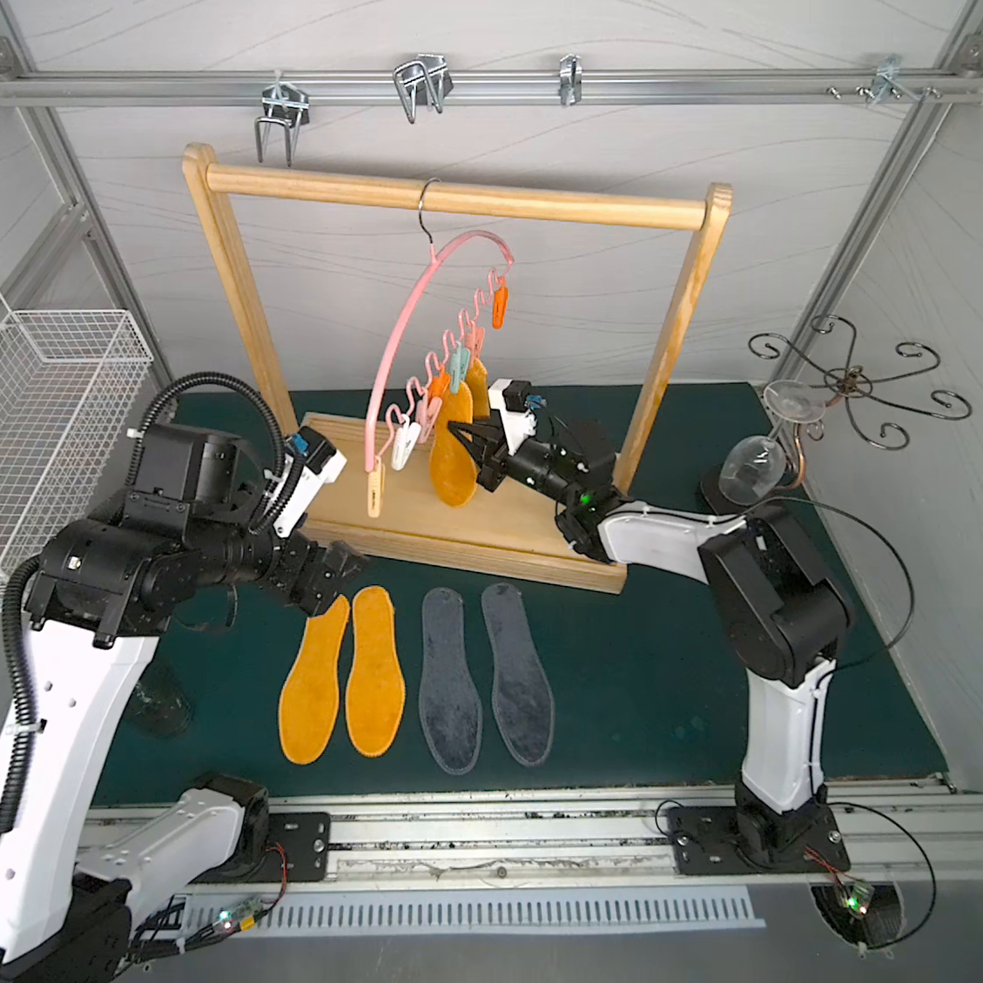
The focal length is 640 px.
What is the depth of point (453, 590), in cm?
96.6
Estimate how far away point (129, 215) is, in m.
0.974
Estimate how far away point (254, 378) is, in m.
0.867
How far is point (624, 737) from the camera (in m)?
0.837
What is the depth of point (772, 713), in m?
0.596
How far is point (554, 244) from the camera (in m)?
1.032
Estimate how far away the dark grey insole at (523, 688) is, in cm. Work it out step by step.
True span ≈ 20.4 cm
Endpoints: (520, 611), (526, 765)
Span in the image = √((526 − 520)² + (765 − 611)²) = 154 px
Distance = focal length × true span ÷ span in the image = 640 × 20.4 ÷ 154 = 84.8 cm
